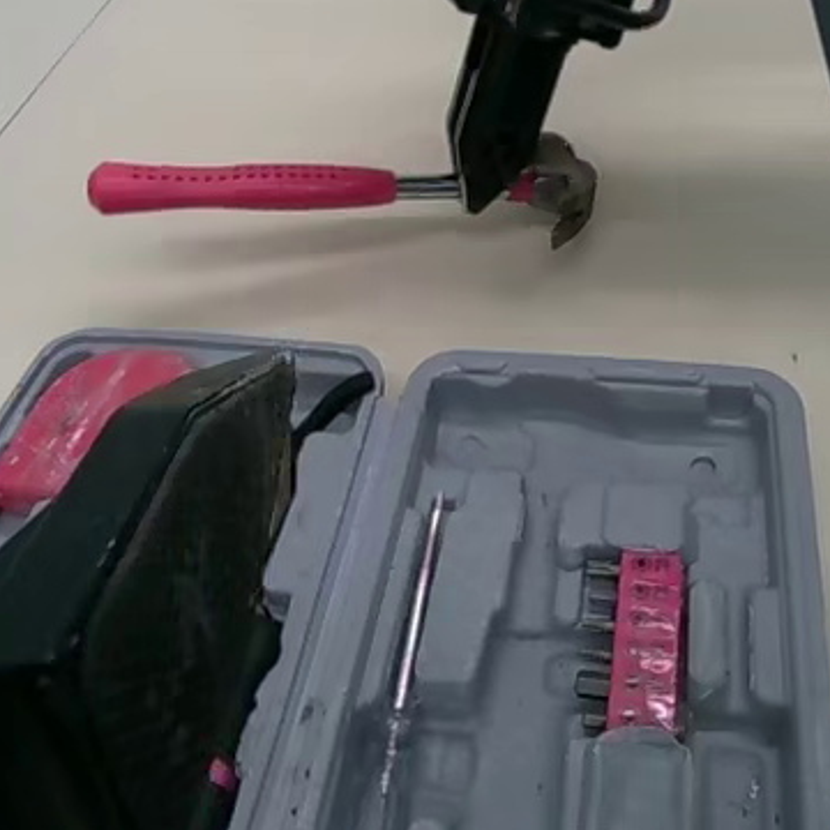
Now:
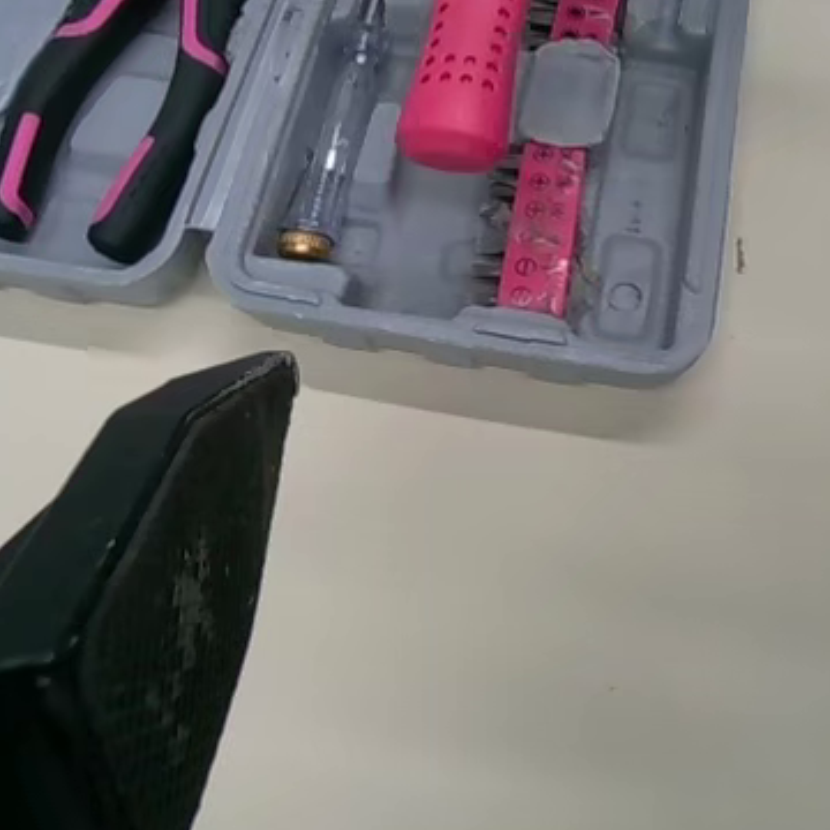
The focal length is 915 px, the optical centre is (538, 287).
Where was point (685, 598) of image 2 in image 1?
out of view
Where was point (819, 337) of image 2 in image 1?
out of view
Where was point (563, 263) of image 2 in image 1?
out of view
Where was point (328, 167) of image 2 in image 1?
out of view
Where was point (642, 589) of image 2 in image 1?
out of view
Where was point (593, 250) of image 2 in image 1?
out of view
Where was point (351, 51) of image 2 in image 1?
[380, 749]
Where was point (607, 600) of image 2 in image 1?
out of view
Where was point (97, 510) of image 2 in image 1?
on the gripper
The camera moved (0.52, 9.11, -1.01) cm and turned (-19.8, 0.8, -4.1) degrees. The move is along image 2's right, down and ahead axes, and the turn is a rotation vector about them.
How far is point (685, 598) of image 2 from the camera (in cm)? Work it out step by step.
Same point in image 1: out of view, so can't triangulate
Depth by eye ≈ 19.9 cm
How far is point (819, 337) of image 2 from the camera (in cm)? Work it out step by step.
Same point in image 1: out of view, so can't triangulate
Depth by eye ≈ 22.6 cm
